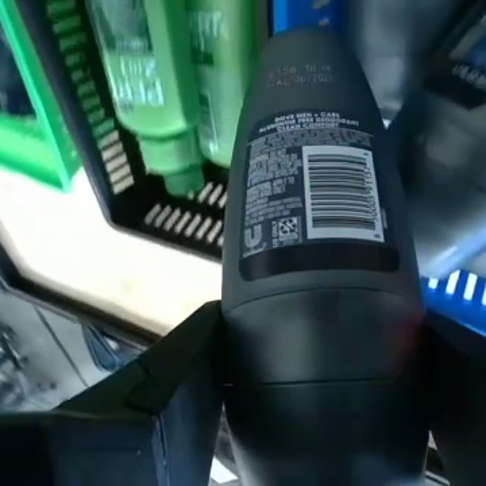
> what move in the camera's directions, left/right, up/down and forward/back, gets the dark grey oval tube at (321, 304) to where the label at (312, 200) is? Measure in centimetres.
left 0.1, up 1.9 and forward 0.8
> Suppose the fingers open to 6 centimetres. Is the label narrow enough to slip between them?
yes
